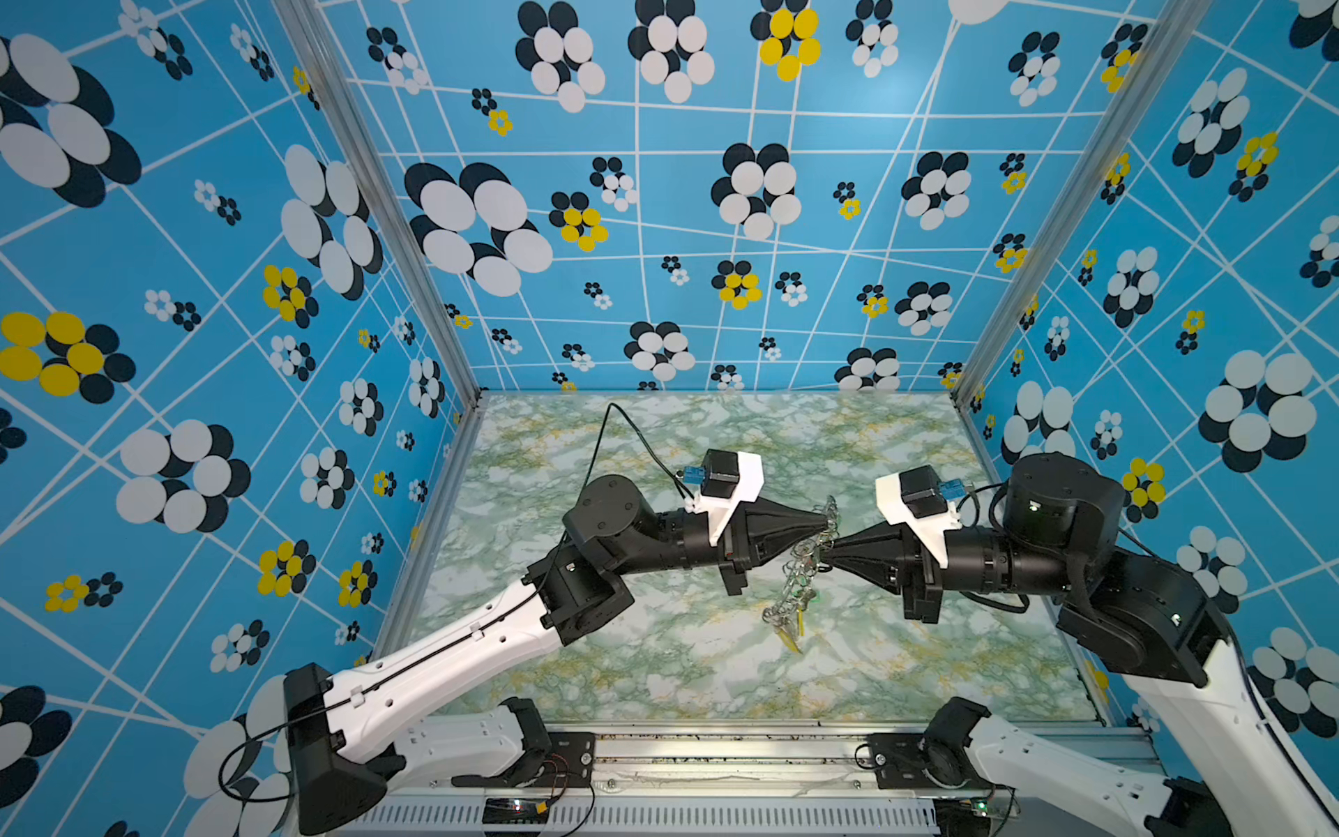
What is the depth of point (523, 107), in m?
0.805
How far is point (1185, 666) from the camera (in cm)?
35.6
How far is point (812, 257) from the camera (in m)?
0.998
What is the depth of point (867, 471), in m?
1.086
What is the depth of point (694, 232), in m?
0.963
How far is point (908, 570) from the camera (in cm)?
45.6
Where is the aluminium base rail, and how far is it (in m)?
(655, 783), 0.733 m
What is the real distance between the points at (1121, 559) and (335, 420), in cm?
98.3
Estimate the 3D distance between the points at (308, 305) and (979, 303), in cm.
120.4
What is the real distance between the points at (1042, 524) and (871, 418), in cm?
80.7
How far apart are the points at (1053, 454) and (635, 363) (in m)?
0.913
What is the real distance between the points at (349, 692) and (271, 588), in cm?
39.9
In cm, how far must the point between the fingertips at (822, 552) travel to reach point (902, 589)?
8.0
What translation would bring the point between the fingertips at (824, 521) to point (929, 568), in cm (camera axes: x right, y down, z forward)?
7.8, 3.4, -4.1
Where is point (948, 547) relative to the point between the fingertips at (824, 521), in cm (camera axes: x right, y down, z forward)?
9.6, 1.6, -3.8
